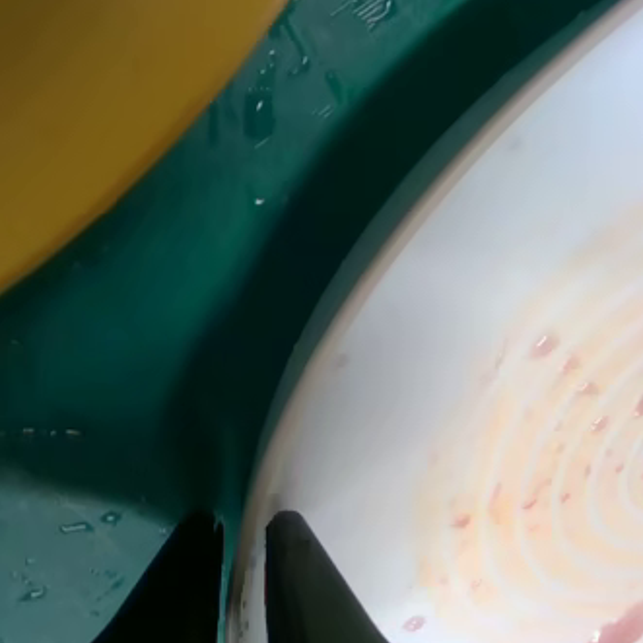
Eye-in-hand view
Question: Say how far the tool tip is from the light-blue plate @ (632,356).
Options: 3.3 cm | 7.2 cm | 4.9 cm
Answer: 7.2 cm

